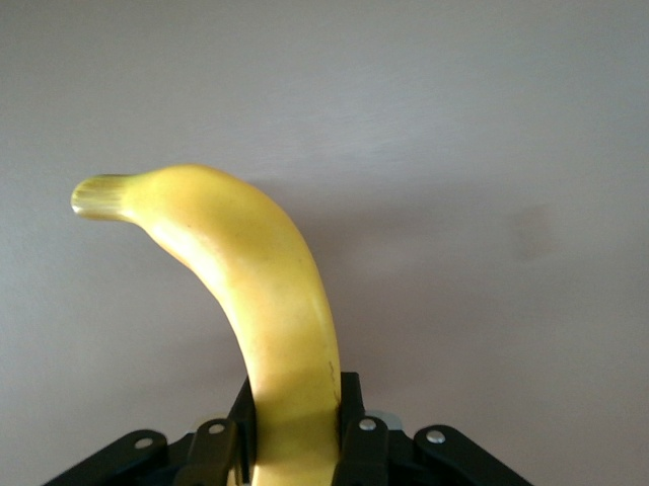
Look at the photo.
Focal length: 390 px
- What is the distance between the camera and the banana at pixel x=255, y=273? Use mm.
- 124 mm
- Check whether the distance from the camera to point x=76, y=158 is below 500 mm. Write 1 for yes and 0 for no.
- 1
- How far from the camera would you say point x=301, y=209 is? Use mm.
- 216 mm
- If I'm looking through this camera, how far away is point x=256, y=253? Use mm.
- 124 mm
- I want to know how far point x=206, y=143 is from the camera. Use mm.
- 211 mm
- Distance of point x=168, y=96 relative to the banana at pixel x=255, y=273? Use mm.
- 136 mm
